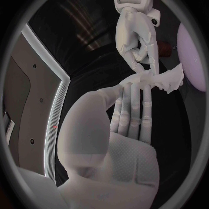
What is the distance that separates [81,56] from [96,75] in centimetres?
49.5

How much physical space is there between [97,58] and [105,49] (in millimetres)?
205

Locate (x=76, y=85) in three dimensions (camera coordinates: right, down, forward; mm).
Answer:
(-544, -288, 1020)

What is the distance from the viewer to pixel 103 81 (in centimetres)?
73.9

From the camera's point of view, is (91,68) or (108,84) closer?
(108,84)

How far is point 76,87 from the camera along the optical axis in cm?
99.9

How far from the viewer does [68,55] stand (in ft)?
2.899

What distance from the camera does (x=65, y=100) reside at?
107.2 centimetres

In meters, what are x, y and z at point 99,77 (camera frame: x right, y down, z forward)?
(-0.082, -0.315, 0.803)

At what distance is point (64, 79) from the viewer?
1.109 meters

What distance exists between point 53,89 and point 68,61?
55.2cm

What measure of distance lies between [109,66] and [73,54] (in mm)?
759

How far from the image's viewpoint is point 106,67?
81.1 cm

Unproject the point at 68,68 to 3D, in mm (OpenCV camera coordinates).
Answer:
(-833, -656, 1103)

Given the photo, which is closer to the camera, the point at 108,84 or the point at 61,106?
the point at 108,84

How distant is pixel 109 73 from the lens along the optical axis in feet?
2.456

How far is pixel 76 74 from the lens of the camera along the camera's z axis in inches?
46.02

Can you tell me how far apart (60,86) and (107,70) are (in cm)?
103.3

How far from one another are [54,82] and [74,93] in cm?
53.5

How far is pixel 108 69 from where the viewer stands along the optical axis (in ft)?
2.547

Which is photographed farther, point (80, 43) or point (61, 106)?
point (61, 106)
